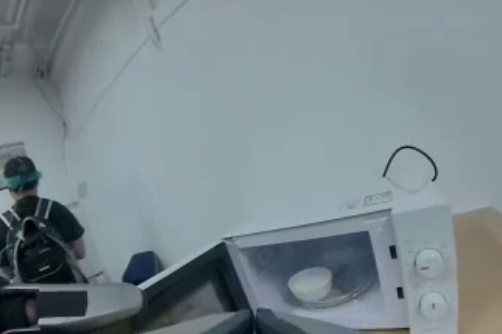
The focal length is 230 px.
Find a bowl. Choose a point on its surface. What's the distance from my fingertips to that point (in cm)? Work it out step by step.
Where the fingertips would meet: pixel (244, 301), depth: about 10.7 cm
Bowl: pixel (309, 286), depth: about 45.4 cm
Forward = object depth - fingertip depth = 45.4 - 10.7 = 34.7 cm
Right of the fingertips: about 10.8 cm
Down from the fingertips: about 14.2 cm
Total distance = sqrt(forward^2 + right^2 + down^2) = sqrt(34.7^2 + 10.8^2 + 14.2^2) = 39.0 cm
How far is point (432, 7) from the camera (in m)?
0.57
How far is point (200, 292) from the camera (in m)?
0.42
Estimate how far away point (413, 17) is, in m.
0.61
